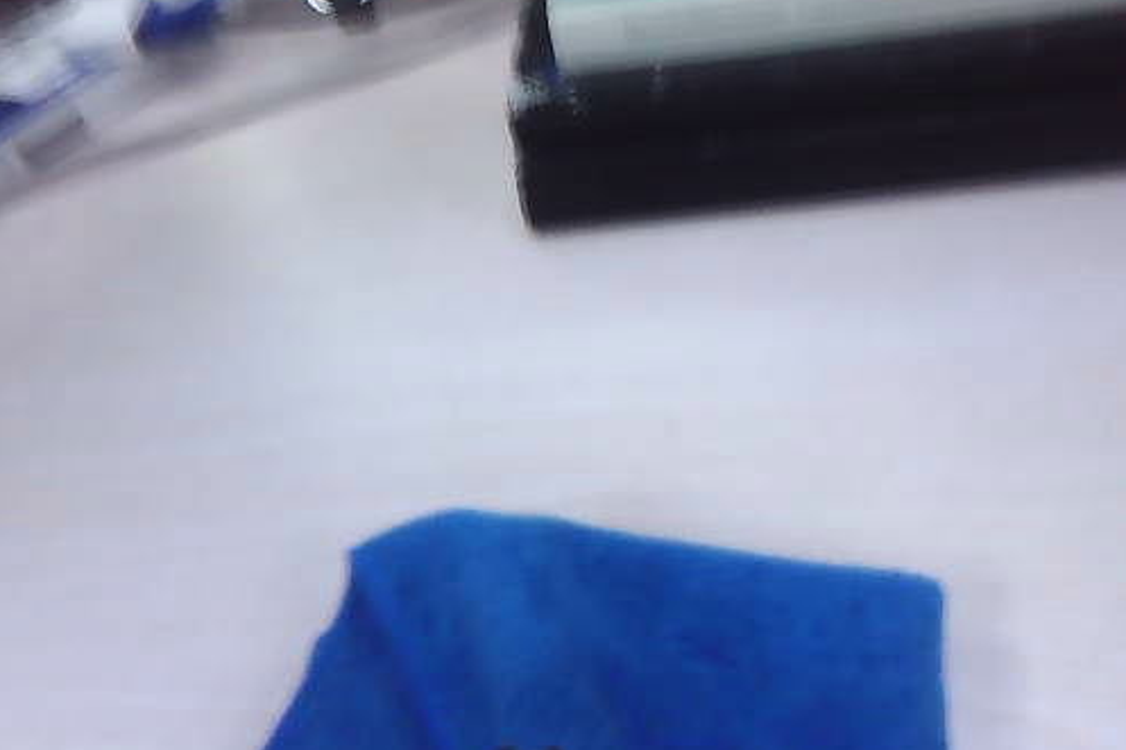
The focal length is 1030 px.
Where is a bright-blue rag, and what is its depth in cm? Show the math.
Pixel: (737, 705)
Edges: (288, 710), (941, 710)
Size in the image = 941 - 288 = 653 px
Real size ≈ 14.7 cm
Depth = focal length × real size / size in the image = 1030 × 14.7 / 653 = 23.2 cm
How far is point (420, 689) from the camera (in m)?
0.23
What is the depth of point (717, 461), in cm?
29.8
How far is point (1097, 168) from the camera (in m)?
0.37
